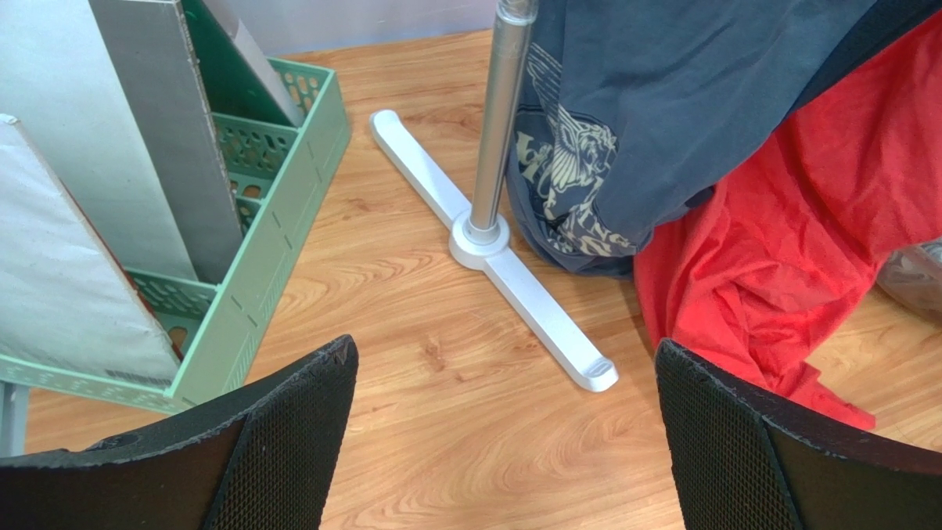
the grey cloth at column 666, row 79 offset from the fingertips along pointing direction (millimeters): 204
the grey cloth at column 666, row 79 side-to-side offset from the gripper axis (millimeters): right by 92
